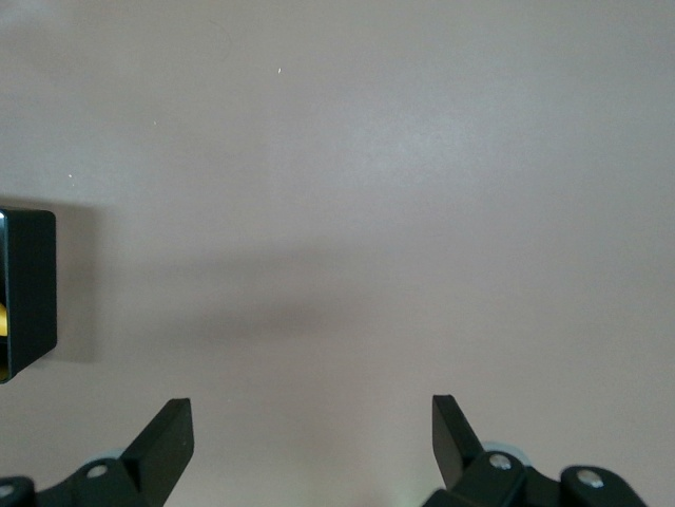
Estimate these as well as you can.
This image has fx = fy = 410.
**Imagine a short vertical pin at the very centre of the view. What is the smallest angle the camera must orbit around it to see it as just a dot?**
9 deg

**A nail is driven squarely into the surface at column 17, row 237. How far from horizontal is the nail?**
6 deg

